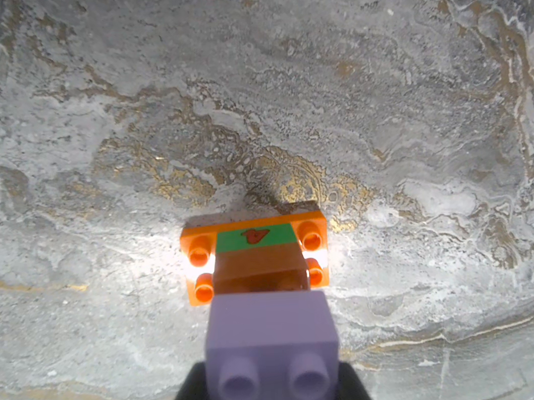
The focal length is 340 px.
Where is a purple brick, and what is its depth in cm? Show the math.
Pixel: (273, 340)
Edge pixels: (206, 378), (337, 371)
Apparent size = √((337 - 206)² + (378 - 371)²) = 131 px
True size ≈ 3.0 cm
Depth = focal length · true size / apparent size = 340 · 3.0 / 131 = 7.8 cm
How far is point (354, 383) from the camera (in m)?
0.083
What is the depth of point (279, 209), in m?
0.151
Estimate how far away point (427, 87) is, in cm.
14.4
